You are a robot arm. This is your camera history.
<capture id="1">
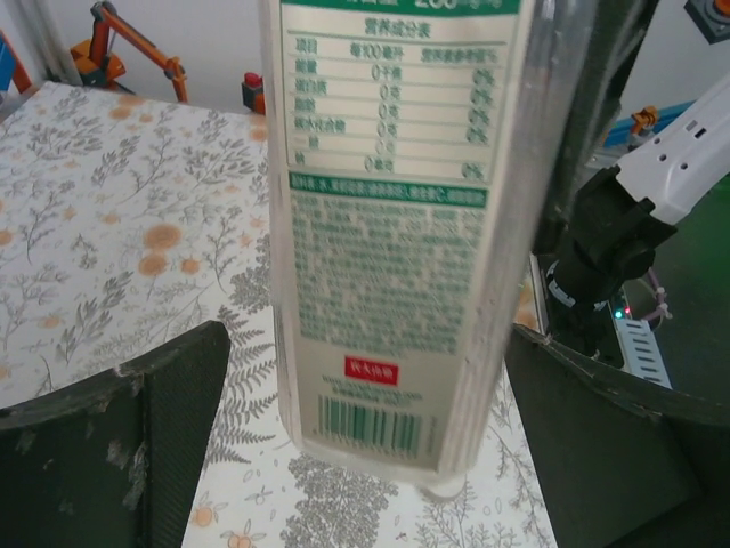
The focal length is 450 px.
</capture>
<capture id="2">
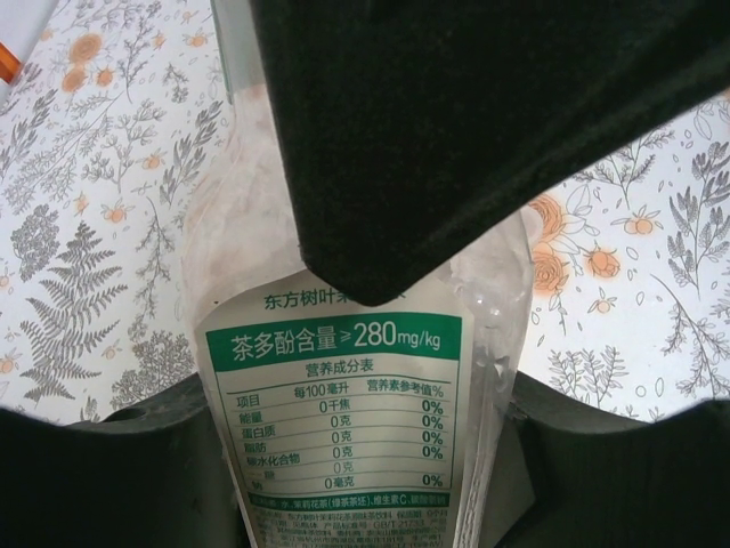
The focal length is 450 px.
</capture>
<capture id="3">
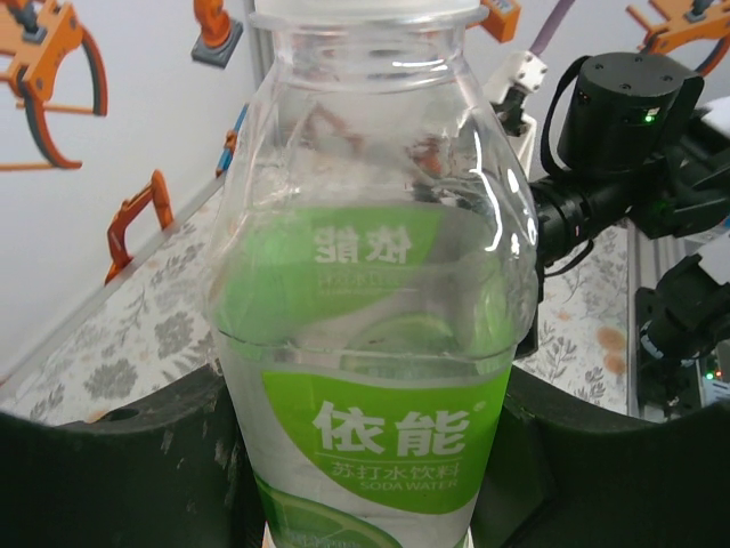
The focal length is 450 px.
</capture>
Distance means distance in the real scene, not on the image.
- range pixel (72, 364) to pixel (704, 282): 756 millimetres
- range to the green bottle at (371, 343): 68 millimetres
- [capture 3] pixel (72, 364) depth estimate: 567 millimetres
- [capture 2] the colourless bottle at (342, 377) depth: 72 millimetres
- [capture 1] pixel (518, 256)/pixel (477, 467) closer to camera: pixel (518, 256)
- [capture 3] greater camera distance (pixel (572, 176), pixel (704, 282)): pixel (704, 282)
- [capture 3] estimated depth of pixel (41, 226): 561 millimetres
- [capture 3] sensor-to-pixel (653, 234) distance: 324 millimetres
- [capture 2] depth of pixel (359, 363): 71 millimetres
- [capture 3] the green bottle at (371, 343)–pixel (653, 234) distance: 335 millimetres
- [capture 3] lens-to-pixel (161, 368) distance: 566 millimetres
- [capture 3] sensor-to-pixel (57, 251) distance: 591 millimetres
